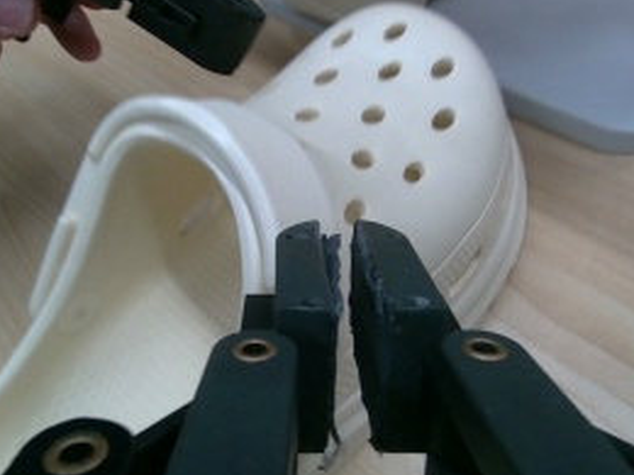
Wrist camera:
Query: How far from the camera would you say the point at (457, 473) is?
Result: around 6.9 centimetres
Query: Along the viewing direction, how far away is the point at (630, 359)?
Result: around 17.8 centimetres
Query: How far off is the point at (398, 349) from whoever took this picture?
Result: around 7.6 centimetres
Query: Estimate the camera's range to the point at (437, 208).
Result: around 15.7 centimetres
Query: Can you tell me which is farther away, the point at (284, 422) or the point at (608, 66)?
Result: the point at (608, 66)
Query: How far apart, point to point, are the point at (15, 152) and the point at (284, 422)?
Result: around 29.9 centimetres
